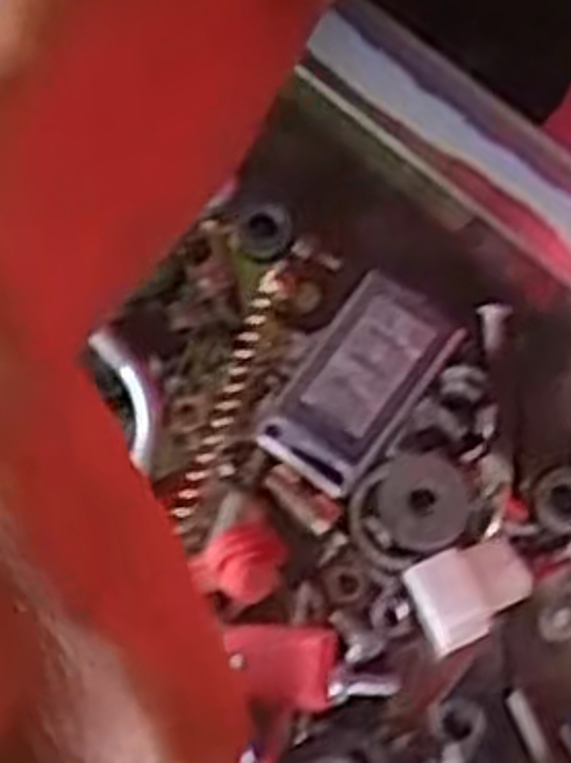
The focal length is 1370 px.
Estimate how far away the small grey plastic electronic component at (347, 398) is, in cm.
35.9
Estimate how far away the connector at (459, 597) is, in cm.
34.5
